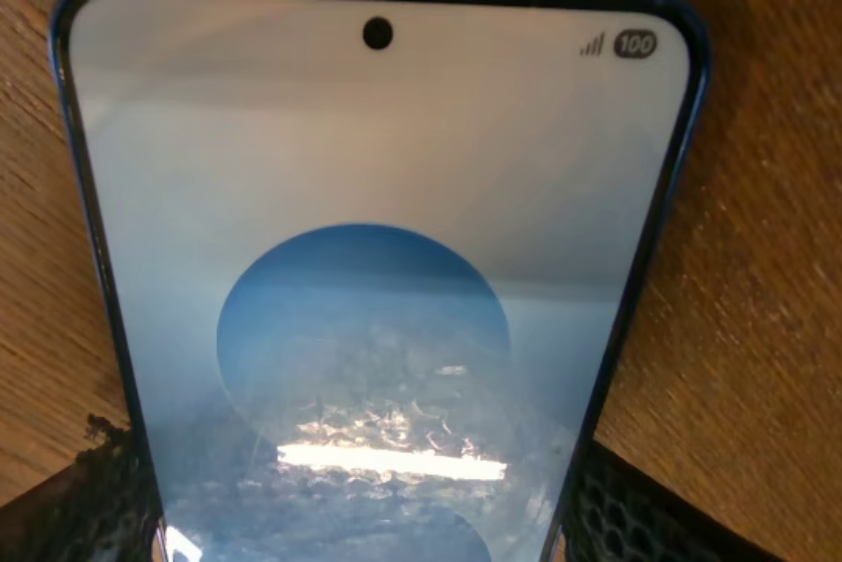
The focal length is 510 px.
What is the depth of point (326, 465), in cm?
8.3
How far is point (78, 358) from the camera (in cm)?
8.9
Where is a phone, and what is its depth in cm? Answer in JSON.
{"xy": [378, 170], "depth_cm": 6.0}
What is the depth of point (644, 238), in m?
0.063
